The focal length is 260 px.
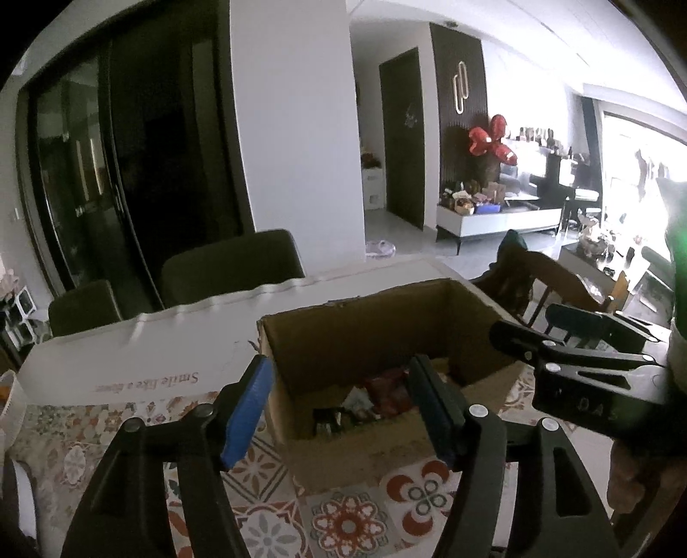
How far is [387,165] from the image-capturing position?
3.13m

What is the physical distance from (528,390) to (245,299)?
0.58m

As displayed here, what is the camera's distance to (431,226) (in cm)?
261.6

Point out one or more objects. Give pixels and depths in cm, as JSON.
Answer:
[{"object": "open brown cardboard box", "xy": [365, 331], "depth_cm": 30.3}]

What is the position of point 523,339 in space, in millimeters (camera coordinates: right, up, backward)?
(100, -26, -117)

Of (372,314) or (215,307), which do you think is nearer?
(372,314)

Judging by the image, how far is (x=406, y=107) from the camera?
2.37 metres

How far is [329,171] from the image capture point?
123.7cm

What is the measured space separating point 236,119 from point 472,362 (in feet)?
4.20

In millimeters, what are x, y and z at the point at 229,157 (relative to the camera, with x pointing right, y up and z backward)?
(-522, 632, -1050)

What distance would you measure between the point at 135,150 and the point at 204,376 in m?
1.38

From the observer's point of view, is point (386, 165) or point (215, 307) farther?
point (386, 165)

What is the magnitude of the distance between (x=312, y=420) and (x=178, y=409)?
0.722 feet

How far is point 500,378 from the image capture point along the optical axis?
184mm

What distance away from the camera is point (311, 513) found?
0.21 metres

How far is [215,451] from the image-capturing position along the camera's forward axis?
61 millimetres

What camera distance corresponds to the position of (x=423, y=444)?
21.4cm
